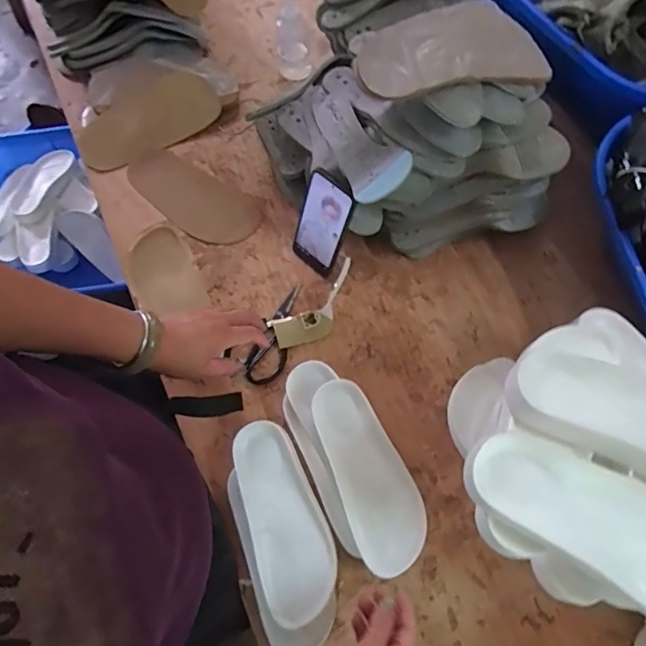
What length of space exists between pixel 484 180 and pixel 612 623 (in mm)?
595

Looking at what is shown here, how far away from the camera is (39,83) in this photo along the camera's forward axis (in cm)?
188.4

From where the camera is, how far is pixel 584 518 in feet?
1.365

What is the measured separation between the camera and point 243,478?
24.89 inches

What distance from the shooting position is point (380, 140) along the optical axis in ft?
2.056

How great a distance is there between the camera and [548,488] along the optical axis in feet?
1.398

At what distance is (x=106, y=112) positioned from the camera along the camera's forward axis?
87.8 centimetres

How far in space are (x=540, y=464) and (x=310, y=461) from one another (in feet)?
1.049

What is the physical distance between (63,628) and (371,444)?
0.427 m

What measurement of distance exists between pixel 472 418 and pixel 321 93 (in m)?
0.510

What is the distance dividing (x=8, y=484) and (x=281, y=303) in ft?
1.893

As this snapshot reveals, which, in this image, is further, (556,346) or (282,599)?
(282,599)

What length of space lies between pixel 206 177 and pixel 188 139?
0.303 feet

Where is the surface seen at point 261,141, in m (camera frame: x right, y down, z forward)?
(-0.109, -0.323, 0.886)

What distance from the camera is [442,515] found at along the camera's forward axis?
66.6 centimetres

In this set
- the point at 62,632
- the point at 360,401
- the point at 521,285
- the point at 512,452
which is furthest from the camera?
the point at 521,285

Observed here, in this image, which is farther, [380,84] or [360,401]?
[360,401]

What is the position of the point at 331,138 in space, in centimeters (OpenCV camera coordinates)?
(1.2, -25.6, 68.7)

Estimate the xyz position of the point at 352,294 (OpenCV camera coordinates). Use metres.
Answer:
(0.047, -0.045, 0.779)

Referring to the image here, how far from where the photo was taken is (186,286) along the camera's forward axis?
786 millimetres

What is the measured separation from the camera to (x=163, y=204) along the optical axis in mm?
846

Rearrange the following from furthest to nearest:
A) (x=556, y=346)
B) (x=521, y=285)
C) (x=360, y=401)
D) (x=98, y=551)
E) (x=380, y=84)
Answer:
1. (x=521, y=285)
2. (x=360, y=401)
3. (x=380, y=84)
4. (x=556, y=346)
5. (x=98, y=551)

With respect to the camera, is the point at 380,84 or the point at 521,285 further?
the point at 521,285
